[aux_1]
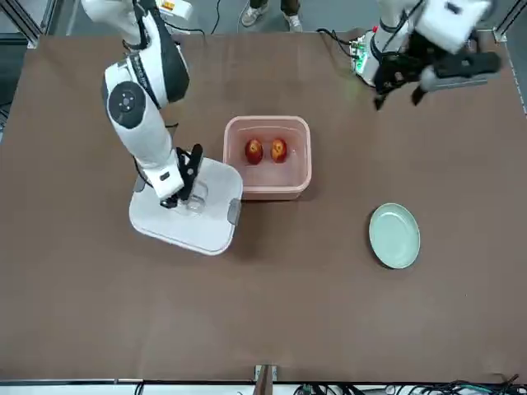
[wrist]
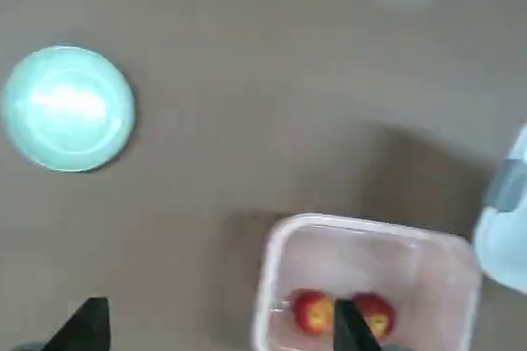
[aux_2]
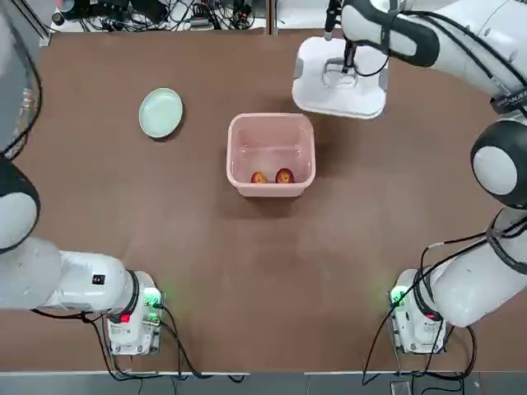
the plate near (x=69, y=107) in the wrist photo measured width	21 centimetres
